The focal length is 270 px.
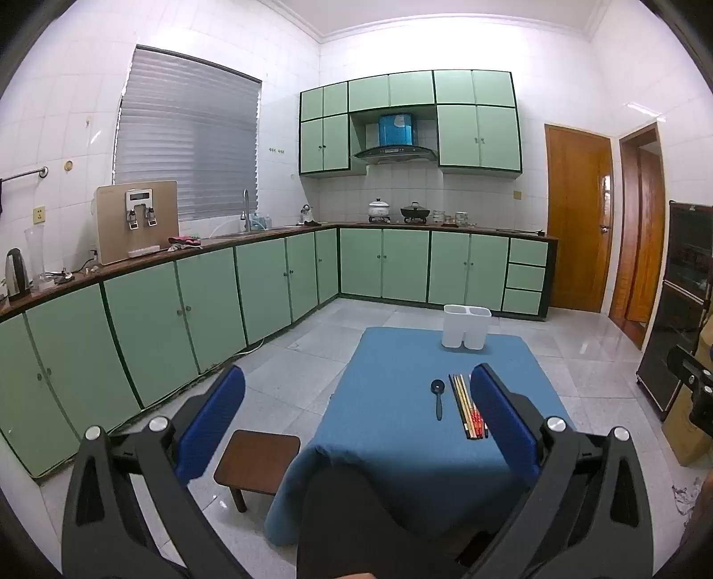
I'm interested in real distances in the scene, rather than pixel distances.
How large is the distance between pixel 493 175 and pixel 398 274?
142.6cm

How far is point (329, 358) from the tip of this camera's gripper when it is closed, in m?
1.676

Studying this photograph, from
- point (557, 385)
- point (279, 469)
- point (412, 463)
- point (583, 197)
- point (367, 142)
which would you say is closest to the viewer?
point (412, 463)

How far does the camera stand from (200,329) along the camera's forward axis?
137.6cm

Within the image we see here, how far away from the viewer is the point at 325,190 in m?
3.279

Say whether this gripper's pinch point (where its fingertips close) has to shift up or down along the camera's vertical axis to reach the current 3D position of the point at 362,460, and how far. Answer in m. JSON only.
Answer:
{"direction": "down", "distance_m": 0.283}

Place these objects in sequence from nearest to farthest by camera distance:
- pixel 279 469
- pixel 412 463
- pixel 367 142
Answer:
pixel 412 463, pixel 279 469, pixel 367 142

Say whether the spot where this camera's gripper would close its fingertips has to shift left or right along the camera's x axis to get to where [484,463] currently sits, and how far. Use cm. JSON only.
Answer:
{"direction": "right", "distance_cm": 23.7}

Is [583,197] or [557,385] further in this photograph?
[583,197]

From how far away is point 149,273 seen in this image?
104.5 cm

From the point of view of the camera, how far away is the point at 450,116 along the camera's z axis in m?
2.064

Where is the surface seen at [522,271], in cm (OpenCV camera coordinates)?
(146.3, -18.8, 212.9)

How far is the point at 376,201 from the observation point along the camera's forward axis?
2761 mm

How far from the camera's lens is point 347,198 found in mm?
3190

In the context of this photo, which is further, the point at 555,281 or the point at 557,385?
the point at 555,281

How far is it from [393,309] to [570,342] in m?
1.680

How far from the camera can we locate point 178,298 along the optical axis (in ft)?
3.996

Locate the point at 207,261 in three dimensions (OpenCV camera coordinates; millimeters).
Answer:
(-857, -175, 1383)

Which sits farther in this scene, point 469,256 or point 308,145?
point 308,145

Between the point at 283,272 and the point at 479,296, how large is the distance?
173.5 cm

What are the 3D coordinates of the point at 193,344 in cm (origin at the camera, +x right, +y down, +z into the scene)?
(-93.5, 29.5, 132.9)

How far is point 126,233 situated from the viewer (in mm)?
1045

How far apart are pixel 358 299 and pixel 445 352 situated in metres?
2.107

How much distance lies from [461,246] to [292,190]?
6.125ft

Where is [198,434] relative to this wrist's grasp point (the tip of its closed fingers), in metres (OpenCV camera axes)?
(-0.054, 0.013, -0.059)

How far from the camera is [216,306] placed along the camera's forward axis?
4.844ft

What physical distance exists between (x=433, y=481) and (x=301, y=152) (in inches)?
125.08
